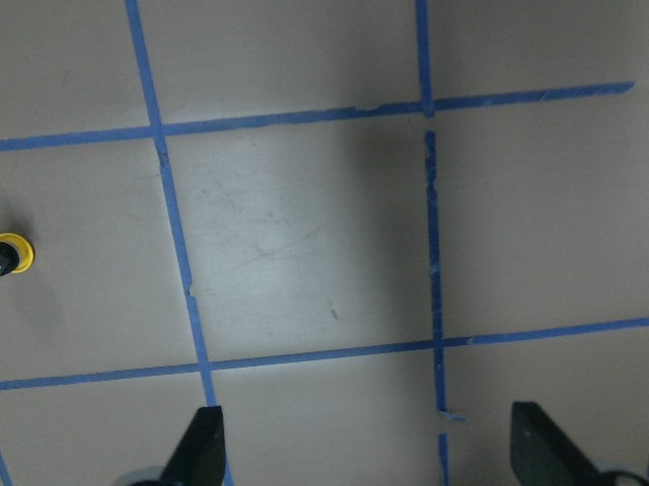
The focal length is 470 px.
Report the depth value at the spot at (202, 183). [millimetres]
430
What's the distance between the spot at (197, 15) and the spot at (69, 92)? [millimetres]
129
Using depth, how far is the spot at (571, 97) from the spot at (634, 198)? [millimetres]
119
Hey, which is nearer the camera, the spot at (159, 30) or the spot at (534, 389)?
spot at (159, 30)
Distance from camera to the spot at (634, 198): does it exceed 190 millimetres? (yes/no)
Yes.
